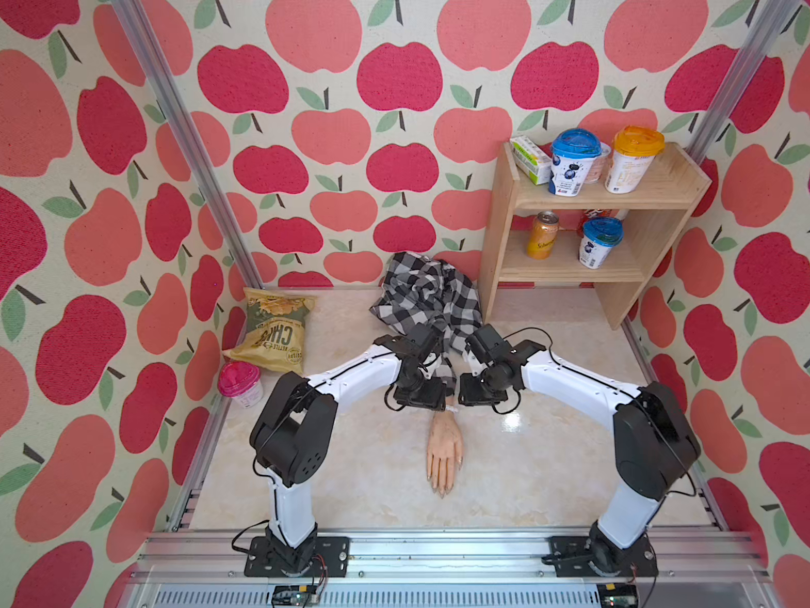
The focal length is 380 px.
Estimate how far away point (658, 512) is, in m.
0.56
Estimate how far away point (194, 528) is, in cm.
79.9
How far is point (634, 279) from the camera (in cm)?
96.5
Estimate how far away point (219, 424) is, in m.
0.96
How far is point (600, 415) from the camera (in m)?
0.53
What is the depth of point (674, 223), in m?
0.85
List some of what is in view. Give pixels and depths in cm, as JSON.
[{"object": "orange soda can", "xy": [544, 228], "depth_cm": 93.2}, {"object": "red white item behind cup", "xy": [620, 214], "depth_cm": 106.5}, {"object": "yellow green chips bag", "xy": [275, 322], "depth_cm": 104.1}, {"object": "aluminium base rail", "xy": [398, 568], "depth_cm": 75.2}, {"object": "wooden two-tier shelf", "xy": [666, 189], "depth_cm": 82.9}]
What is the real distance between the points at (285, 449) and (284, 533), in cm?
21.6
